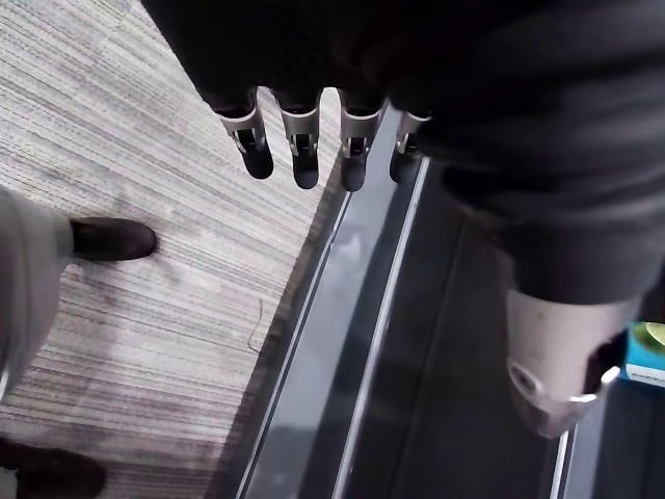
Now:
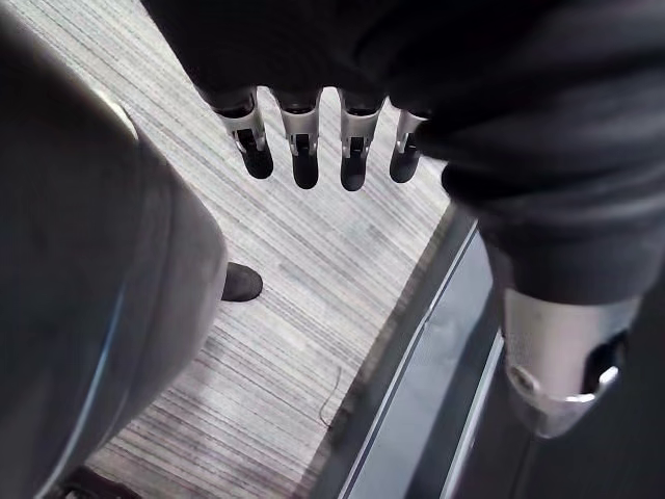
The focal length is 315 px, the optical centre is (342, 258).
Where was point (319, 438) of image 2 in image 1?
[252, 364]
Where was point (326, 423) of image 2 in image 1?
[257, 350]
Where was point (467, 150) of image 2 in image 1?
on the gripper
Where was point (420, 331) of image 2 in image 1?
[326, 252]
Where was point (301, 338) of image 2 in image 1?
[215, 280]
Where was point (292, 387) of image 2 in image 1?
[215, 327]
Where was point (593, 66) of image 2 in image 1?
on the gripper
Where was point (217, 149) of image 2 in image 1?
[58, 84]
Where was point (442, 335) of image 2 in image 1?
[347, 252]
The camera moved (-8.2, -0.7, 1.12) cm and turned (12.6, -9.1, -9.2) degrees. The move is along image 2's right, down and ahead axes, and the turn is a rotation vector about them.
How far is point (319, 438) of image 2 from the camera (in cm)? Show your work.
In image 1: (252, 364)
Lens distortion: small
Corrected for the turn = (252, 364) rotated by (-12.6, 9.1, 9.2) degrees = (276, 429)
Parallax in x = 276 - 319 = -43 px
Pixels from centre = 276 - 342 = -66 px
Depth = (focal length * move right - pixels from centre * move ahead) / parallax = (315 * (-8.2) - (-66) * 1.12) / (-43) = (-2583 - (-73.92)) / (-43) = -2509.08 / (-43) = 58.4 cm
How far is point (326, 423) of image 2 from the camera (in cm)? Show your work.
In image 1: (257, 350)
Lens distortion: small
Corrected for the turn = (257, 350) rotated by (-12.6, 9.1, 9.2) degrees = (284, 414)
Parallax in x = 284 - 326 = -42 px
Pixels from centre = 284 - 342 = -58 px
Depth = (focal length * move right - pixels from centre * move ahead) / parallax = (315 * (-8.2) - (-58) * 1.12) / (-42) = (-2583 - (-64.96)) / (-42) = -2518.04 / (-42) = 60.0 cm
